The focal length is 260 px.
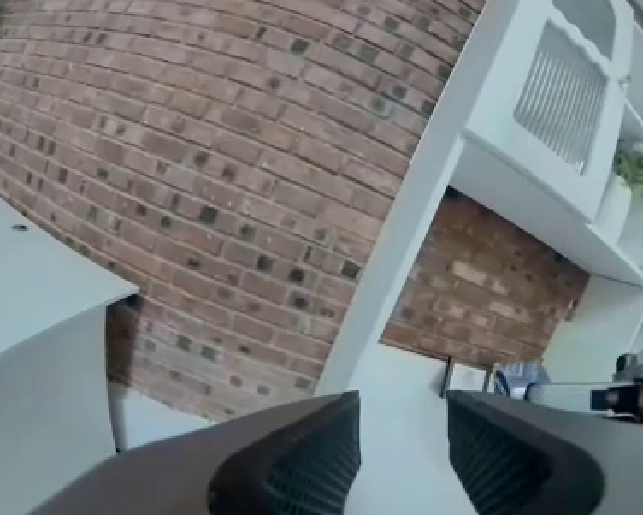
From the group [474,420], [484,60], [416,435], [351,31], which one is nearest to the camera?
[474,420]

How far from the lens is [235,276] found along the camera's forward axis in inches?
27.19

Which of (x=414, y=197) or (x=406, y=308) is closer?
(x=414, y=197)

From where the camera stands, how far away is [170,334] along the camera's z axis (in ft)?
2.398

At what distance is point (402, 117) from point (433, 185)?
373 millimetres

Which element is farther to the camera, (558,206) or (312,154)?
(312,154)

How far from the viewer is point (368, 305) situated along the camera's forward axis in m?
0.442

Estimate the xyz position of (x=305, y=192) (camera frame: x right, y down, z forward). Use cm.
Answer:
(-4.3, -15.9, 64.5)

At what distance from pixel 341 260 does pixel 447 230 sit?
0.980 feet

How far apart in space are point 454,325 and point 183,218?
2.642ft

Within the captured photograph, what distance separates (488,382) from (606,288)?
48.6 cm

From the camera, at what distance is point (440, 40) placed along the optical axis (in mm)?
548

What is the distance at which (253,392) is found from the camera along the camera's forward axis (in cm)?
75.1

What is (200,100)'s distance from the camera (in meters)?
0.624

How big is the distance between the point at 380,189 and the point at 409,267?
1.133 ft

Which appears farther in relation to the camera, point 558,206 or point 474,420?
point 558,206

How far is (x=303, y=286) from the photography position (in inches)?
26.99

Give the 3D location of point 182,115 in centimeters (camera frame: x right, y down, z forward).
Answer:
(-37.9, -35.8, 63.2)

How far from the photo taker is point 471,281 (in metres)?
0.657

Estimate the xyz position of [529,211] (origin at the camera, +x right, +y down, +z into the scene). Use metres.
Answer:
(0.427, -0.103, 0.421)

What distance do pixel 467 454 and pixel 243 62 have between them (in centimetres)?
82.6

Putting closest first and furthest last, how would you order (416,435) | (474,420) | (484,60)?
(474,420) → (484,60) → (416,435)

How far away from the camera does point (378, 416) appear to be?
0.618 metres
